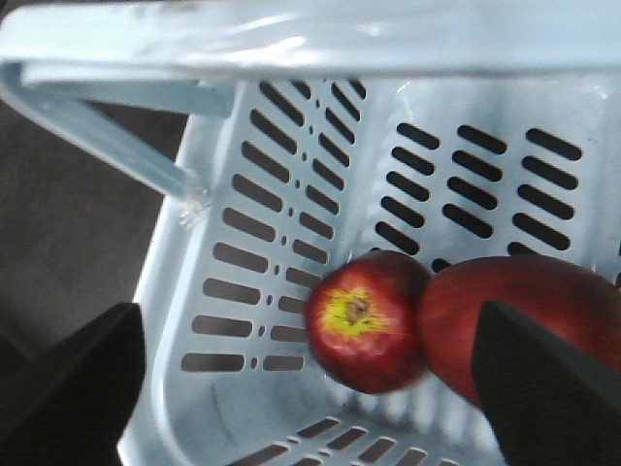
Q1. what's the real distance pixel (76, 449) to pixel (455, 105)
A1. 29.5 centimetres

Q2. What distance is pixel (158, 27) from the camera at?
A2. 8.8 centimetres

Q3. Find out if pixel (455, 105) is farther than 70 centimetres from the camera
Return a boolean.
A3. false

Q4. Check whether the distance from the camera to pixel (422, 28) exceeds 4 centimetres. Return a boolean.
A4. true

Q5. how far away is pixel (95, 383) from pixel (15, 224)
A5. 44.9 centimetres

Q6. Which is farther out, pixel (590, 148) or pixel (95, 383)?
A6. pixel (590, 148)

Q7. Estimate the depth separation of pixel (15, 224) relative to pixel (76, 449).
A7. 38.3 centimetres

